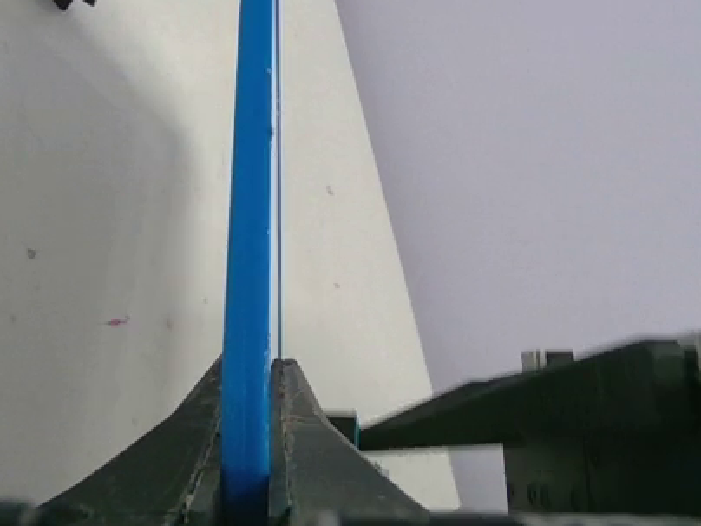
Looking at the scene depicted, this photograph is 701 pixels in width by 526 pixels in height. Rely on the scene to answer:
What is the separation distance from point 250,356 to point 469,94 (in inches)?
31.55

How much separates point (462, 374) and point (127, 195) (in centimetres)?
54.4

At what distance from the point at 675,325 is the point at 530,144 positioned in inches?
9.40

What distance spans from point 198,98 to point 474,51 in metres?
0.47

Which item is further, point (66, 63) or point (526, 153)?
point (526, 153)

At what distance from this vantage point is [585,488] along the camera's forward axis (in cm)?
21.9

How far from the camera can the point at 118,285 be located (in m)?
0.34

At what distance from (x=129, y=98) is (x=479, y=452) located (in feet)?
1.94

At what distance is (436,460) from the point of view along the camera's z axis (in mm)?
753

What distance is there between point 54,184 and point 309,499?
27.6cm

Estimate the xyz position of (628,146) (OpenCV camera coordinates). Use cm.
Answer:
(28.6, -12.0, 80.4)

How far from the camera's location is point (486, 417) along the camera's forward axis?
0.725ft

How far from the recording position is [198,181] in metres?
0.44

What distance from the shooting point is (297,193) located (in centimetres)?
59.3

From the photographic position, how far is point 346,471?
88mm

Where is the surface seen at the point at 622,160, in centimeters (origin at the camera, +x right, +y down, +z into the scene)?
(27.9, -10.5, 80.5)

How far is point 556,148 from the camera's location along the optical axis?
0.83 m

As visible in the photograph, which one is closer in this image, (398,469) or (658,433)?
(658,433)

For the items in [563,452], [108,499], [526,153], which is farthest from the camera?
[526,153]

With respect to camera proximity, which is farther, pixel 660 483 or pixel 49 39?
pixel 49 39

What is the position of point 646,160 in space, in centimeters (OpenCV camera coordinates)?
(30.1, -10.4, 79.7)

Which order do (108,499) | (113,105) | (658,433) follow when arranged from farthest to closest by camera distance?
(113,105), (658,433), (108,499)

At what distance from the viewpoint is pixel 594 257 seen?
0.81 metres
